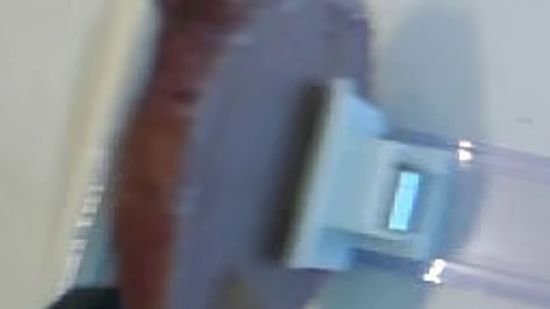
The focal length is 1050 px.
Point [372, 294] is 0.0 inches above the tabletop.
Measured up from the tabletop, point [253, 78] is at 3.4 inches.
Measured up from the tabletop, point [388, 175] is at 1.6 inches.
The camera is 9.6 inches above the tabletop.
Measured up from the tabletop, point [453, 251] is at 0.0 inches.
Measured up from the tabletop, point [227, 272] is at 3.0 inches.
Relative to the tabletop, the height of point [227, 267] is 3.0 inches.
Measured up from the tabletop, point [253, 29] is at 3.5 inches.
